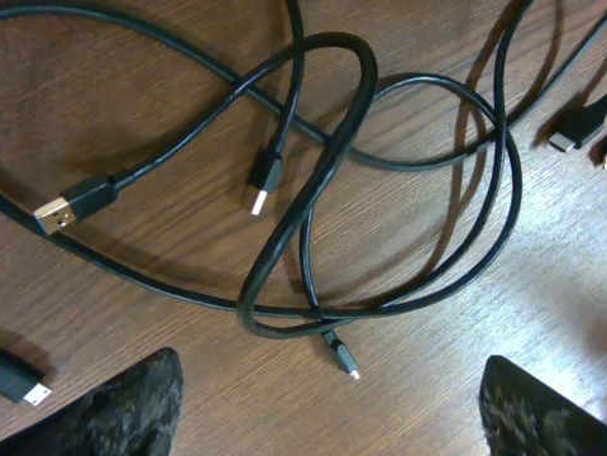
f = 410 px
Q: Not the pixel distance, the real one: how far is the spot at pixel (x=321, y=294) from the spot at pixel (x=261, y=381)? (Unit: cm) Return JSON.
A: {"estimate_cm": 6.0}
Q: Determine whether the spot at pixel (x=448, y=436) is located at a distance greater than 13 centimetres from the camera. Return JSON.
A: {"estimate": true}
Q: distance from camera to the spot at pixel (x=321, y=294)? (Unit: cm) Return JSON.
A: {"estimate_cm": 23.8}
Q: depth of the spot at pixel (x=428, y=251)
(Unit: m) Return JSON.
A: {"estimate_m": 0.251}
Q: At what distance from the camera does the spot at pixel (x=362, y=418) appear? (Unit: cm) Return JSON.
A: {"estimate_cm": 25.9}
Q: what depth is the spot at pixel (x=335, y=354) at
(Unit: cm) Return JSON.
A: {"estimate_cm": 24.1}
